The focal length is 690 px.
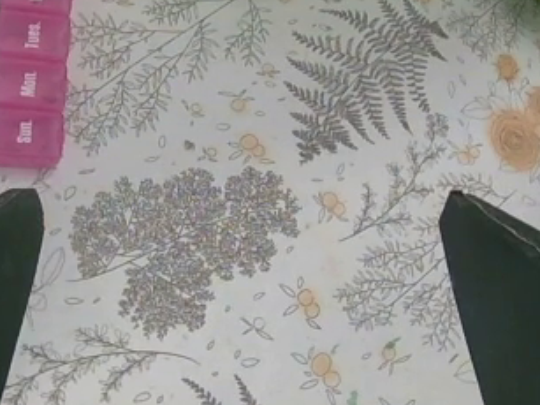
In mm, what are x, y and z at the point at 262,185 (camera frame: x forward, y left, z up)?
(407, 4, 10)

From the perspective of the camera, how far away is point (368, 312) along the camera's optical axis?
1.344 feet

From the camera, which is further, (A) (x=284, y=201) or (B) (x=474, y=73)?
(B) (x=474, y=73)

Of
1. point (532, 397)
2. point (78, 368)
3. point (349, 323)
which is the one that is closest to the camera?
point (532, 397)

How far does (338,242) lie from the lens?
41.5cm

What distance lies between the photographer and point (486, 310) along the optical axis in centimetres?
12.7

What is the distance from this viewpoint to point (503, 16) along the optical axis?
0.507m

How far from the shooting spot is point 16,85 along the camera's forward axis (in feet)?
1.145

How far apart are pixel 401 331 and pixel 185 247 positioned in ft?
0.447

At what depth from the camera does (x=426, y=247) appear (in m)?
0.434

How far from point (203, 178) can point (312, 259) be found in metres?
0.078

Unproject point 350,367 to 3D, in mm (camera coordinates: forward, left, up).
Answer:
(398, -45, -90)

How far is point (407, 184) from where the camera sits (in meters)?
0.441

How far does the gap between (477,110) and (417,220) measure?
0.323ft

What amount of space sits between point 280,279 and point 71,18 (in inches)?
7.62

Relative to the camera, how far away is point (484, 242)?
0.127 m

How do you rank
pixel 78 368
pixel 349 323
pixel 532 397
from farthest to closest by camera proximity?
pixel 349 323 → pixel 78 368 → pixel 532 397

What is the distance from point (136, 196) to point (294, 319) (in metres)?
0.111

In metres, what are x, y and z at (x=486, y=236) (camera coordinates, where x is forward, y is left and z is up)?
(0.126, -0.039, -0.006)

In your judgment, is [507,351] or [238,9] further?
[238,9]

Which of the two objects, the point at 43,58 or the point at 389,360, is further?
the point at 389,360

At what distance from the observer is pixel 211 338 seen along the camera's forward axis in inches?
14.79

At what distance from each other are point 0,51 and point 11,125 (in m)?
0.041
